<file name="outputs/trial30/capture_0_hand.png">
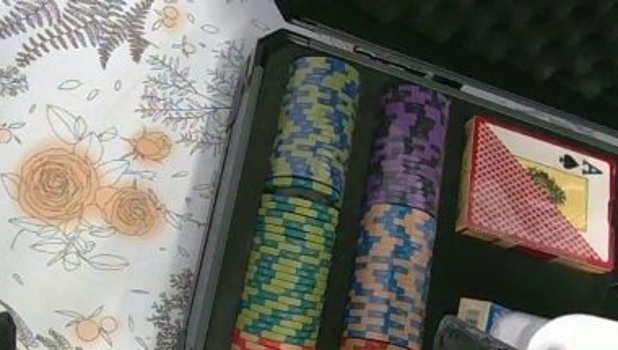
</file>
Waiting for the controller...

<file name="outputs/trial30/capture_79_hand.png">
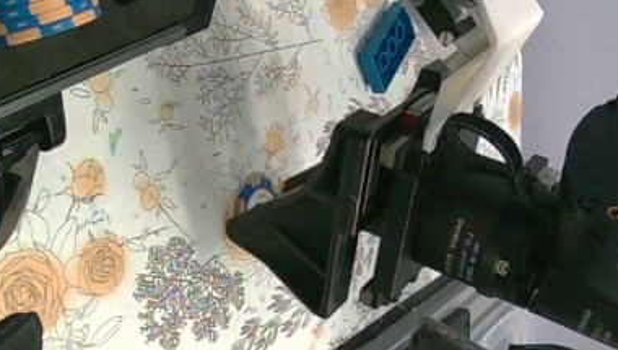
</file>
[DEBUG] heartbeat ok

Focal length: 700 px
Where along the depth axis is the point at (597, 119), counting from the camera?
9.3 inches
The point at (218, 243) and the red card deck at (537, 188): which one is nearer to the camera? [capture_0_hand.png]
The point at (218, 243)
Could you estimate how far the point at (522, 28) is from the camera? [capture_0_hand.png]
15.3 inches
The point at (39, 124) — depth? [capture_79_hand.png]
8.7 inches
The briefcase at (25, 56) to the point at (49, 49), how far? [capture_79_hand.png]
0.4 inches
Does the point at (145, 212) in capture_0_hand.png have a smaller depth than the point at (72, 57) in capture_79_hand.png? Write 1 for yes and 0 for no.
0
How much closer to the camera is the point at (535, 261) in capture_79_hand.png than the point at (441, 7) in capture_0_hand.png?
3.3 inches
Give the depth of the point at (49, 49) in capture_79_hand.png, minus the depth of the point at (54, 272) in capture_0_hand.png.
-4.8 inches
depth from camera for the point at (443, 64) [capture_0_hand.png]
15.4 inches
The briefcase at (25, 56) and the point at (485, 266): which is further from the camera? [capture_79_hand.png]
The point at (485, 266)
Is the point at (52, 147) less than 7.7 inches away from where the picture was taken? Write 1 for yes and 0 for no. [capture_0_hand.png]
0
